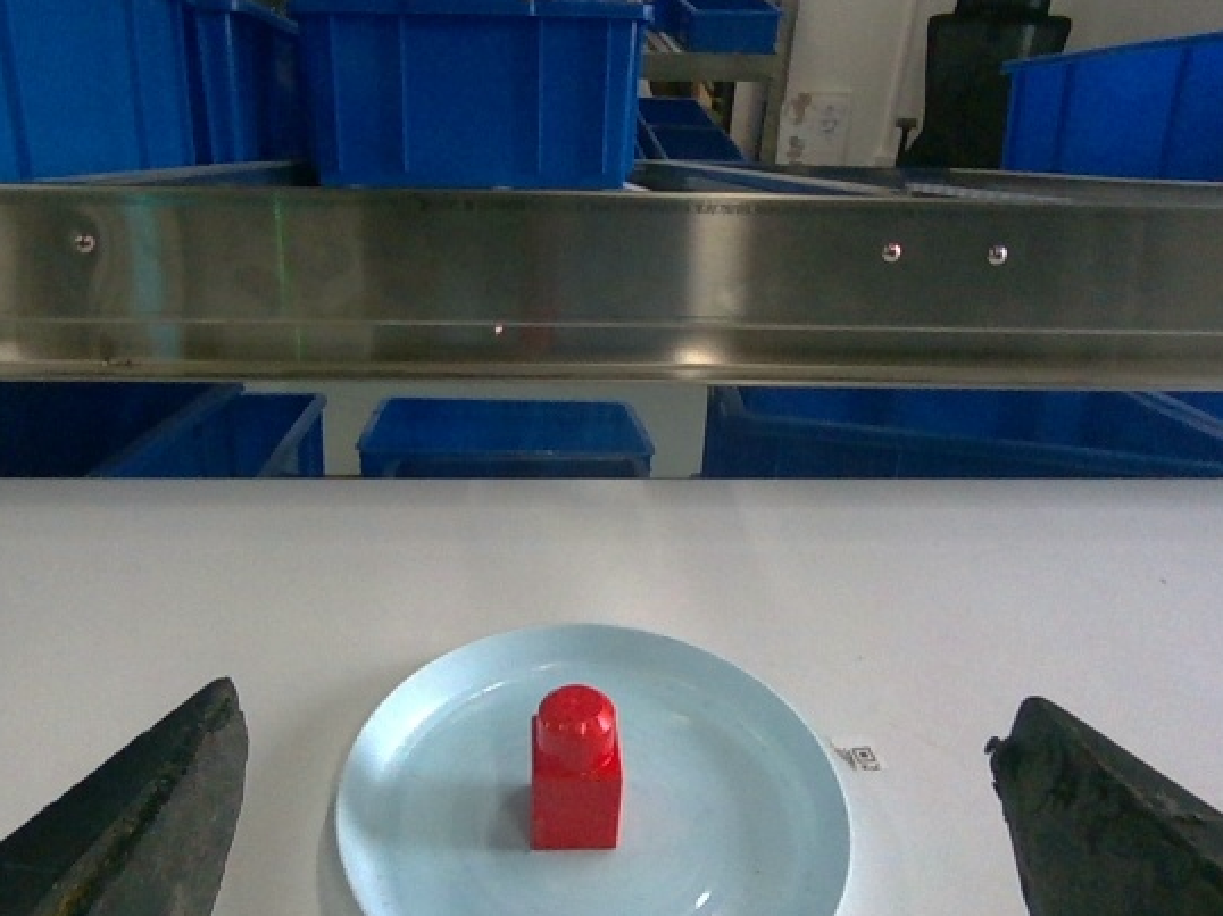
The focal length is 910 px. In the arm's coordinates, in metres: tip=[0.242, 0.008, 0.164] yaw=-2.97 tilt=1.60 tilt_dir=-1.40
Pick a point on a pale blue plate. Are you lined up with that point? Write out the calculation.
Pale blue plate: at (753, 903)
Where the gripper would land, going straight down: below the picture
Gap right in the picture: about 0.063 m
Gap up in the picture: about 0.128 m
Picture right, in the arm's axes = (cos(yaw), sin(yaw)) = (cos(-2.97), sin(-2.97)) = (-0.985, -0.171)
Picture up, in the arm's axes = (-sin(yaw), cos(yaw)) = (0.171, -0.985)
Move = gap right * picture right + gap up * picture up = 0.063 * (-0.985, -0.171) + 0.128 * (0.171, -0.985) = (-0.040, -0.137) m
Goal = tip + move = (0.242, 0.008) + (-0.040, -0.137) = (0.202, -0.129) m
Length of the move = sqrt((-0.040)^2 + (-0.137)^2) = 0.143 m
Lined up (within 0.02 m)? 0.143 >= 0.02, so no
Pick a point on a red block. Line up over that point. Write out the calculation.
Red block: at (576, 771)
Where the gripper would land, going straight down: below the picture
Gap right in the picture: about 0.002 m
Gap up in the picture: about 0.150 m
Picture right, in the arm's axes = (cos(yaw), sin(yaw)) = (cos(-2.97), sin(-2.97)) = (-0.985, -0.171)
Picture up, in the arm's axes = (-sin(yaw), cos(yaw)) = (0.171, -0.985)
Move = gap right * picture right + gap up * picture up = 0.002 * (-0.985, -0.171) + 0.150 * (0.171, -0.985) = (0.024, -0.148) m
Goal = tip + move = (0.242, 0.008) + (0.024, -0.148) = (0.266, -0.140) m
Length of the move = sqrt(0.024^2 + (-0.148)^2) = 0.150 m
Lined up already (within 0.02 m)? 0.150 >= 0.02, so no
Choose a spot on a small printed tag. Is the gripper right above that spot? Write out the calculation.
Small printed tag: at (860, 751)
Where the gripper would land, going straight down: below the picture
Gap right in the picture: about 0.121 m
Gap up in the picture: about 0.205 m
Picture right, in the arm's axes = (cos(yaw), sin(yaw)) = (cos(-2.97), sin(-2.97)) = (-0.985, -0.171)
Picture up, in the arm's axes = (-sin(yaw), cos(yaw)) = (0.171, -0.985)
Move = gap right * picture right + gap up * picture up = 0.121 * (-0.985, -0.171) + 0.205 * (0.171, -0.985) = (-0.084, -0.223) m
Goal = tip + move = (0.242, 0.008) + (-0.084, -0.223) = (0.158, -0.215) m
Length of the move = sqrt((-0.084)^2 + (-0.223)^2) = 0.238 m
Lined up (within 0.02 m)? 0.238 >= 0.02, so no
